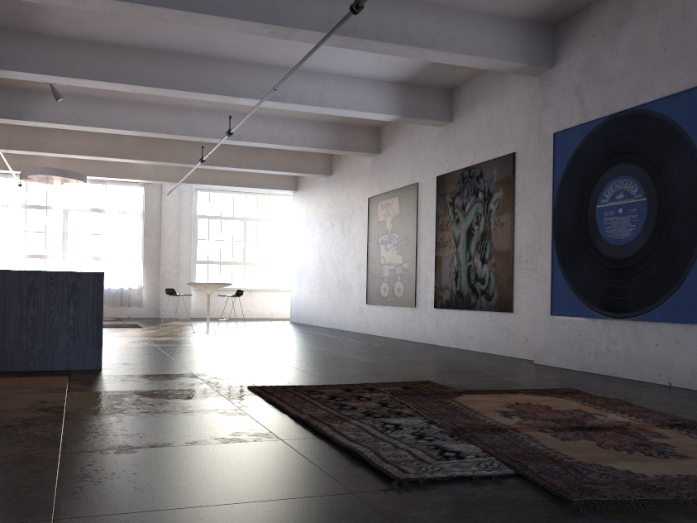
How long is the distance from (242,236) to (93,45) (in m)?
12.6

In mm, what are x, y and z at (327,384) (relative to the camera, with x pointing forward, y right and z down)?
(6365, -179, 1072)

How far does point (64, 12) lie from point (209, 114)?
4464 millimetres

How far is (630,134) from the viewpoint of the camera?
23.9 ft

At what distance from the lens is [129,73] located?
9.74 meters

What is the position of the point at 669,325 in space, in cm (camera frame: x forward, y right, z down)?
(669, 297, 59)

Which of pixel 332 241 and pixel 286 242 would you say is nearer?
pixel 332 241

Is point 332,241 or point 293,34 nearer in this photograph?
point 293,34

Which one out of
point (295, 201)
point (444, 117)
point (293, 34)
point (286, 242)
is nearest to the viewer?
point (293, 34)

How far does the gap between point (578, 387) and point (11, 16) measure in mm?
7583

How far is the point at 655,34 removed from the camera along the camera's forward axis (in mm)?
7028

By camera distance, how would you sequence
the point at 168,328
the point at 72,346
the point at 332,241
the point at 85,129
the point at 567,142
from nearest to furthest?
the point at 72,346, the point at 567,142, the point at 85,129, the point at 168,328, the point at 332,241

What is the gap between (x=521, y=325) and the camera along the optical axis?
9359 mm

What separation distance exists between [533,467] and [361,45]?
581 centimetres

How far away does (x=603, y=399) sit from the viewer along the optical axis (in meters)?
5.46

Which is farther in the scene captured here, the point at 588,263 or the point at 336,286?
the point at 336,286

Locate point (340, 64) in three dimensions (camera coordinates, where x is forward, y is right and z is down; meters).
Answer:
(10.25, -0.11, -2.73)

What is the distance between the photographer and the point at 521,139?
9.53m

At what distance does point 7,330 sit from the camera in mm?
7019

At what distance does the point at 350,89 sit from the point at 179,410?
6.96 meters

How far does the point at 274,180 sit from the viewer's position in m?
19.3

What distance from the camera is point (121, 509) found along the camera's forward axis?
265 centimetres

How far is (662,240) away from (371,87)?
5.42 metres
